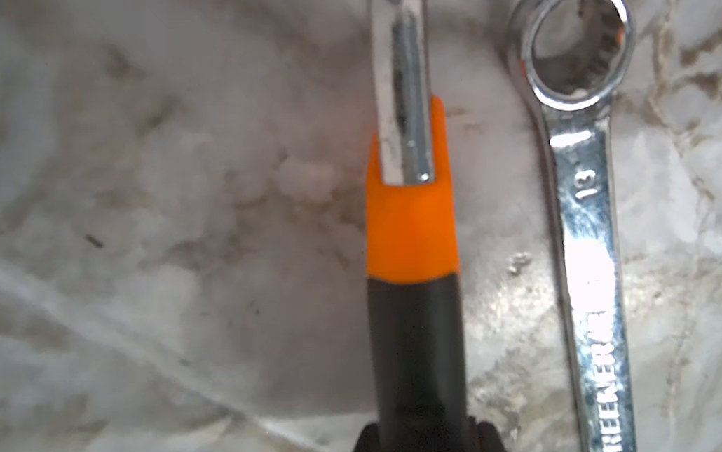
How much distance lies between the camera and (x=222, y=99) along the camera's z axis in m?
0.08

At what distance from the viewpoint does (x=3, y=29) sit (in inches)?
3.10

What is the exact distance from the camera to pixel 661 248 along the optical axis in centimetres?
9.3

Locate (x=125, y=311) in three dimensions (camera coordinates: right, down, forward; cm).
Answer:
(-4.3, 1.4, 9.8)

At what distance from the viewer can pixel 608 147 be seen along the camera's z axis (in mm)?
85

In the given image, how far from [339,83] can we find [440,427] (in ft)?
0.18

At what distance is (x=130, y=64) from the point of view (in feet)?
0.27

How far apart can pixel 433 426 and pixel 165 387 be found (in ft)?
0.19

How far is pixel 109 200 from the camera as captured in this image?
9.0 cm

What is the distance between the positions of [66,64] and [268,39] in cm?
3.2

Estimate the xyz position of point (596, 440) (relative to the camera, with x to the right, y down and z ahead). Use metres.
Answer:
(0.056, 0.047, 0.110)

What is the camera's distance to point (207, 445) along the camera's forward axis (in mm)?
110

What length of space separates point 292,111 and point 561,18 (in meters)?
0.05

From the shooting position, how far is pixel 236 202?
8.9 centimetres

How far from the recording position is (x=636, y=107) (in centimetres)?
8.2

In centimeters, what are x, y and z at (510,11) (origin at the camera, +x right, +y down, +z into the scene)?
(2.6, -3.5, 7.6)

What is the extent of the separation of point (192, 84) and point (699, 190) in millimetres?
99

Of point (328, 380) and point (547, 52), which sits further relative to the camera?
point (328, 380)

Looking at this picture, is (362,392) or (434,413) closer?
(434,413)

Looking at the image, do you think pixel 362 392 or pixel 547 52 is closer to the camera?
pixel 547 52
